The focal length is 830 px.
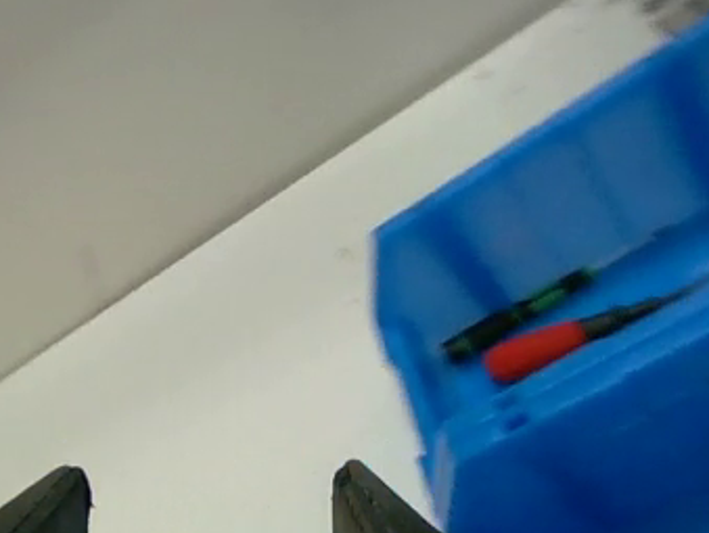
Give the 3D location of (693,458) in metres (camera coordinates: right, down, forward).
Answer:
(0.149, 0.086, 0.381)

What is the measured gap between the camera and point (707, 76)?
436 millimetres

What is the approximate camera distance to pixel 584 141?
1.474ft

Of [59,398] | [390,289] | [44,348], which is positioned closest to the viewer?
[390,289]

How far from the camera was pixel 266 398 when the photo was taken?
0.60m

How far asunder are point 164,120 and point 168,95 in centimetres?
2.2

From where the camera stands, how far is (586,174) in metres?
0.46

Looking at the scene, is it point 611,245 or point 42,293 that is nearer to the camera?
point 611,245

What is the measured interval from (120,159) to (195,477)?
0.916 ft

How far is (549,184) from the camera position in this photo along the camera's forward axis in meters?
0.46

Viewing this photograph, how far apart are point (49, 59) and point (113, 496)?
0.35m

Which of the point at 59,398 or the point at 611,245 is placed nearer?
the point at 611,245

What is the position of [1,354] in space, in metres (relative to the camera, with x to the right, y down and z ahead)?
(-0.365, 0.088, 0.812)

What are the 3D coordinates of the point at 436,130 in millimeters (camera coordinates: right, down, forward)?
(61, -104, 674)

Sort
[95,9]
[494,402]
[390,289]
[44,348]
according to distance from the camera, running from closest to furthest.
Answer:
[494,402] → [390,289] → [95,9] → [44,348]

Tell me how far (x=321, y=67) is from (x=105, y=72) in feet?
0.56

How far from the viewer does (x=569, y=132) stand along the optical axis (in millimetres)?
445

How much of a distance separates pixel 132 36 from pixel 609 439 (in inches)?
18.05

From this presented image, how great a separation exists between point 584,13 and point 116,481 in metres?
0.51

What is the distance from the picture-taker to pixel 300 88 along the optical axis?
691 mm

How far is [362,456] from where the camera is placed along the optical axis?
0.53 metres

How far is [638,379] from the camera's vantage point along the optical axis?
0.34 m

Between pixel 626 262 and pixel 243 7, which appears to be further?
pixel 243 7
